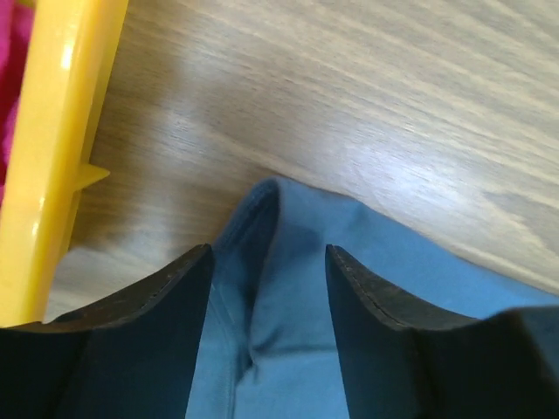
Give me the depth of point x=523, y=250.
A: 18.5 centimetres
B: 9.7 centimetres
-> A: 18.5 centimetres
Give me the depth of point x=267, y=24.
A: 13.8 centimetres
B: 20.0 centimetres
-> A: 13.8 centimetres
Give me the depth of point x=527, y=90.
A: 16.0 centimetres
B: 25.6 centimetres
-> A: 16.0 centimetres
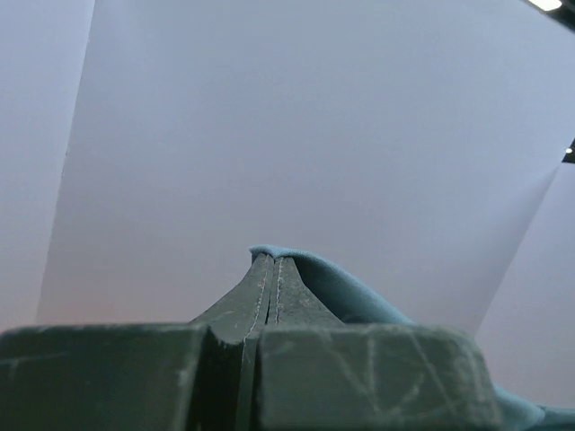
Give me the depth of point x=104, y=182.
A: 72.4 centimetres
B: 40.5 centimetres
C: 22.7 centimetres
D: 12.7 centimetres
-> A: 72.4 centimetres
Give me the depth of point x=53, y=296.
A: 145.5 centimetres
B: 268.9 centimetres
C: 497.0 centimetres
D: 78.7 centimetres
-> D: 78.7 centimetres
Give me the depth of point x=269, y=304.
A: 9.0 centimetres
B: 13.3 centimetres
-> A: 9.0 centimetres
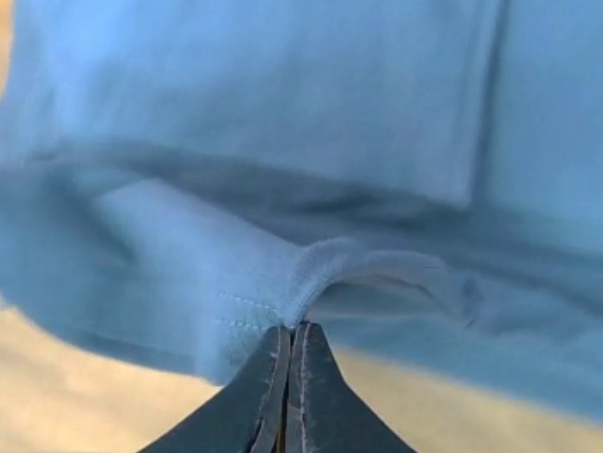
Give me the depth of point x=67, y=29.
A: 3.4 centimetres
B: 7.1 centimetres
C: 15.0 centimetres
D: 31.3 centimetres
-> D: 31.3 centimetres
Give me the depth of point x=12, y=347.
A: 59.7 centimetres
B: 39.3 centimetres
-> B: 39.3 centimetres
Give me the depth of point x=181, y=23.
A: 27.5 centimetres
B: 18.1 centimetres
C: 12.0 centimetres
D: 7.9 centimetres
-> A: 27.5 centimetres
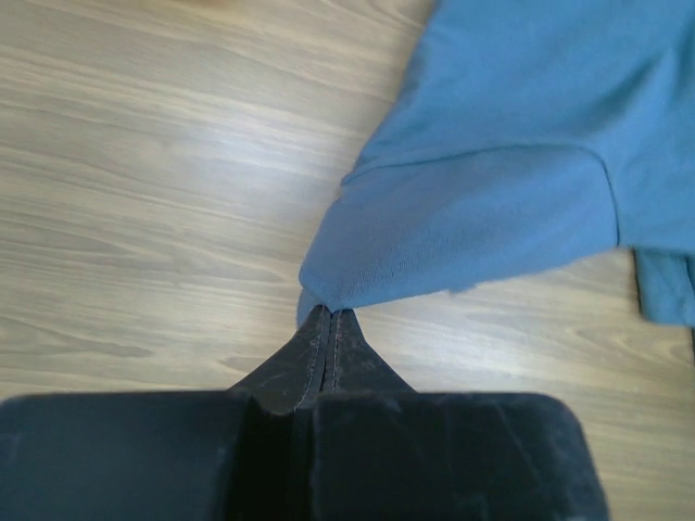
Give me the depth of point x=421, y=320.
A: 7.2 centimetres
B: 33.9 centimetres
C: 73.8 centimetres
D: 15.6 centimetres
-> B: 33.9 centimetres
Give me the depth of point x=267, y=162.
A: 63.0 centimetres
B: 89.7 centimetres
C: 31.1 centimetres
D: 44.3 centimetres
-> C: 31.1 centimetres
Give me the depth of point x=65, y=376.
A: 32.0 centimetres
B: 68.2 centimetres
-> A: 32.0 centimetres
